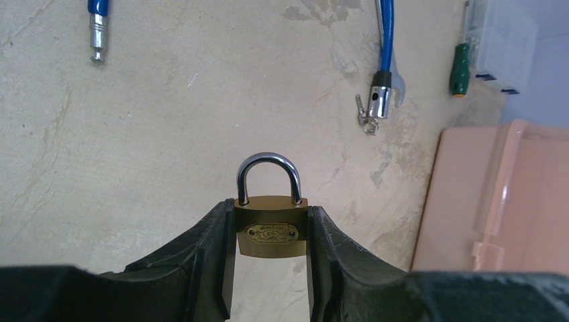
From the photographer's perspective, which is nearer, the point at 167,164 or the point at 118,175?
the point at 118,175

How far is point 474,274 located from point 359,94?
36.0 cm

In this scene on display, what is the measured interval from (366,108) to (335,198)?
0.413 feet

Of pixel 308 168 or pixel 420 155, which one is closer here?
pixel 308 168

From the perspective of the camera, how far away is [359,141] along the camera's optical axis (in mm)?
385

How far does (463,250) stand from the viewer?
421 mm

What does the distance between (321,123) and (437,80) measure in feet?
0.844

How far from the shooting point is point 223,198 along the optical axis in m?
0.285

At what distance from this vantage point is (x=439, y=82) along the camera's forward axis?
0.474 m

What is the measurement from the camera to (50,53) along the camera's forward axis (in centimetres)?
19.5

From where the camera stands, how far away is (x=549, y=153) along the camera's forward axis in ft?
1.202

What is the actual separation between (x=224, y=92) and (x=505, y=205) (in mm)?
400

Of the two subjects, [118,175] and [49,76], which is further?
[118,175]

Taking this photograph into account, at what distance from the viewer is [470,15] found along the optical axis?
0.484 meters

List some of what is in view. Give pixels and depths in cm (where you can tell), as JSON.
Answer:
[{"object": "brass padlock", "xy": [270, 235], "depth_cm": 14.0}, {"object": "blue cable lock", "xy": [387, 40]}, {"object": "key", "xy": [366, 123], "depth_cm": 38.1}]

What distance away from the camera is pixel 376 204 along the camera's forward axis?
0.426 metres

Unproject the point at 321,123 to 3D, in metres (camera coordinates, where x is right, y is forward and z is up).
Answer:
(0.039, 0.342, 0.047)

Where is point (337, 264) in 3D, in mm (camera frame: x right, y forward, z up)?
(12, 73, -26)
